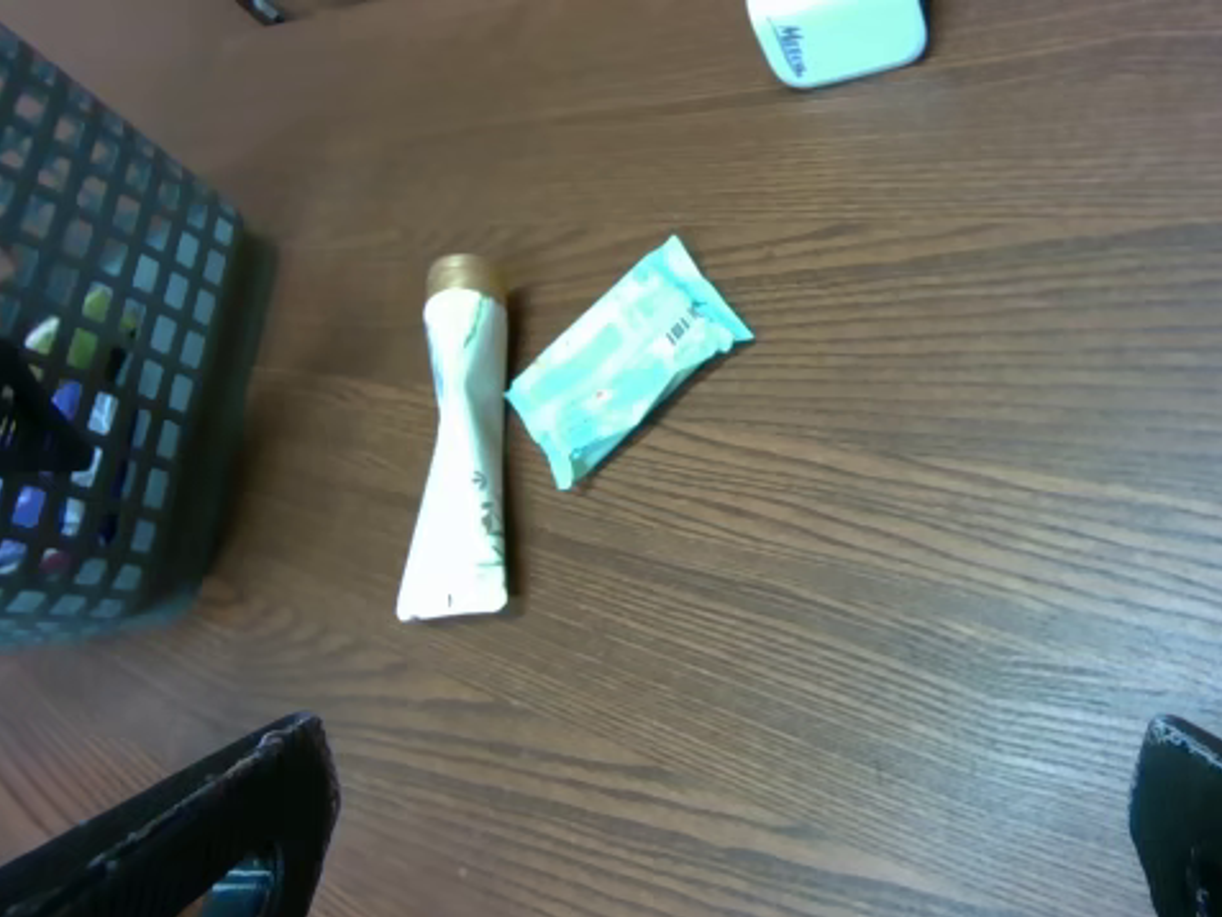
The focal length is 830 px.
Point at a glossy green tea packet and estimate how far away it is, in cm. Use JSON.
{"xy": [659, 324], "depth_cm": 44.2}
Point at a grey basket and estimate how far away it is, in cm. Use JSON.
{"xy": [124, 239], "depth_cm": 58.0}
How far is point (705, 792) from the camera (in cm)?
36.2
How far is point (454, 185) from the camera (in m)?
0.616
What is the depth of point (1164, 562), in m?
0.309
